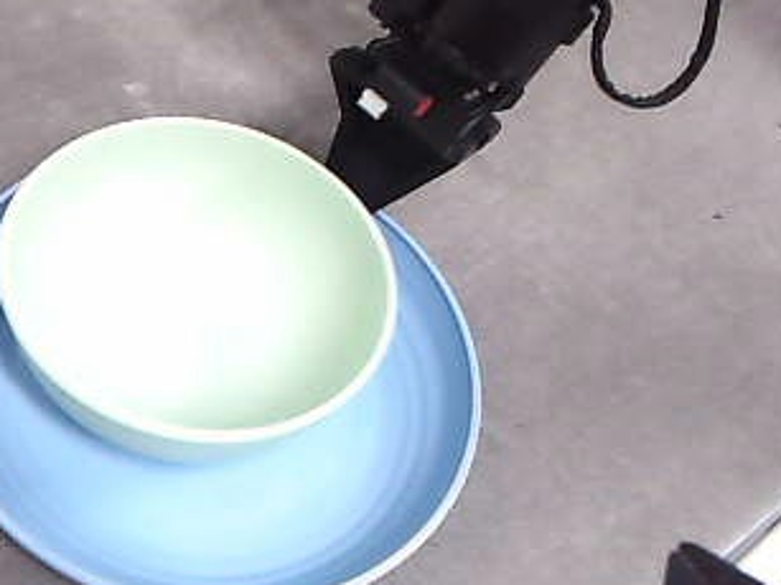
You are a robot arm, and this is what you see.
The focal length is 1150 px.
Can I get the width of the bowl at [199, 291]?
approx. 134 mm
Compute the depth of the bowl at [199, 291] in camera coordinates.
approx. 436 mm
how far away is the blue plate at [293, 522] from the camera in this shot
approx. 398 mm
